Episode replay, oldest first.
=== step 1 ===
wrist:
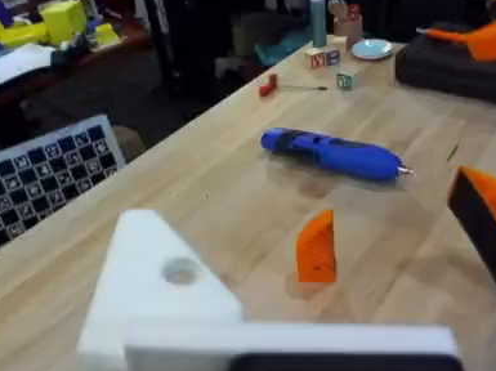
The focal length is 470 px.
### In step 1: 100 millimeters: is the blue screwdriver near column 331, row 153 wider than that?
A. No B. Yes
A. No

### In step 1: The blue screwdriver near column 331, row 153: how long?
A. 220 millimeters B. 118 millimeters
A. 220 millimeters

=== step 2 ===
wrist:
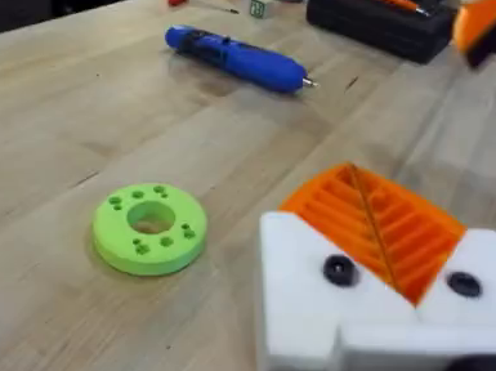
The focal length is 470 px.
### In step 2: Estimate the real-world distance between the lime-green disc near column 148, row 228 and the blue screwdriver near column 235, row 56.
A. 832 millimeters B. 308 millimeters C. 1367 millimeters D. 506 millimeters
B. 308 millimeters

